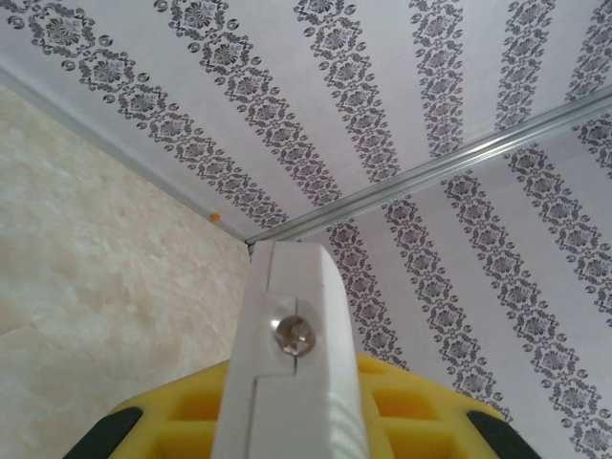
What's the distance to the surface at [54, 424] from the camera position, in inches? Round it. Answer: 12
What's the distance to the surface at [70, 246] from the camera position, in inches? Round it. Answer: 15
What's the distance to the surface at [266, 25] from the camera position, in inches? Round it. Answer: 18
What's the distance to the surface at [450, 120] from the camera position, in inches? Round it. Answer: 28
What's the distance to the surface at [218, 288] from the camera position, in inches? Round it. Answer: 26
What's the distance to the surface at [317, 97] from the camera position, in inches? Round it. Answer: 23
